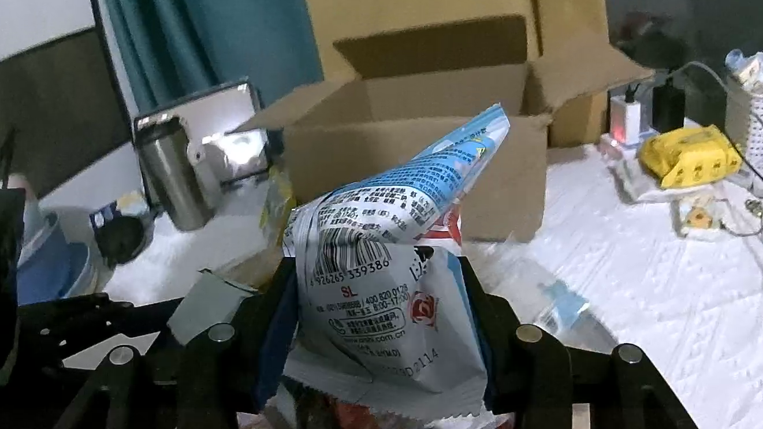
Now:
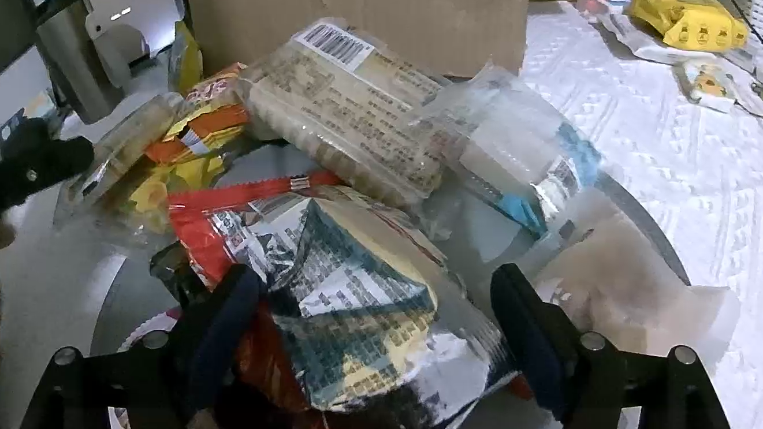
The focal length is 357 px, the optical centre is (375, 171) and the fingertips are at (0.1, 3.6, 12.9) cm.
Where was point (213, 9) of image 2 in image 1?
[307, 171]
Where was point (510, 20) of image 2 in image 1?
[533, 192]
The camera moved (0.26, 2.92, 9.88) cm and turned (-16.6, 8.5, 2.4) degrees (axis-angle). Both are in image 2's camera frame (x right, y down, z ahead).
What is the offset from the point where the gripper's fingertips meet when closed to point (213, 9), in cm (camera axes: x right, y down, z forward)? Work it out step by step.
Same point in image 1: (307, 171)
Lens distortion: too large to triangulate
Depth by eye: about 24.6 cm
Right of the camera: about -13.1 cm
Down from the camera: about -13.1 cm
Offset = (right, down, depth) - fingertips = (-13.1, -13.1, 24.6) - (0.1, 3.6, 12.9) = (-13.2, -16.7, 11.7) cm
Would the fingertips close on that exact spot? no
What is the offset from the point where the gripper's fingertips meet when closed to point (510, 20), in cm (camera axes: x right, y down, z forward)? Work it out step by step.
Same point in image 1: (533, 192)
Lens distortion: too large to triangulate
Depth by eye: about 21.0 cm
Right of the camera: about 9.0 cm
Down from the camera: about -10.0 cm
Offset = (right, down, depth) - fingertips = (9.0, -10.0, 21.0) - (0.1, 3.6, 12.9) = (8.9, -13.6, 8.1) cm
Would the fingertips close on that exact spot? no
